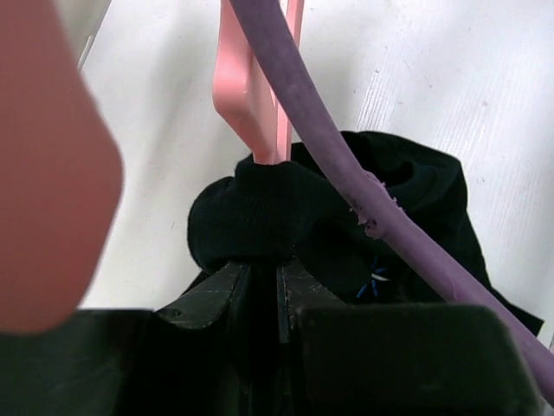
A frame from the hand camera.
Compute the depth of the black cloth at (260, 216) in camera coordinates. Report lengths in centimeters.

Roughly 13 cm from the viewpoint.

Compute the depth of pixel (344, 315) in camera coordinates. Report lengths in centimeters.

Roughly 3 cm from the viewpoint.

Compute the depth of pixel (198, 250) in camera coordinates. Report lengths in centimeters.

Roughly 13 cm from the viewpoint.

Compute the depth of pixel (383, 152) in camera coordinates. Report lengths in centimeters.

Roughly 27 cm from the viewpoint.

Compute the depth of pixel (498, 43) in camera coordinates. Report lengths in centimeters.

Roughly 37 cm from the viewpoint.

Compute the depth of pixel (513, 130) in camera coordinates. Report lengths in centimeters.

Roughly 35 cm from the viewpoint.

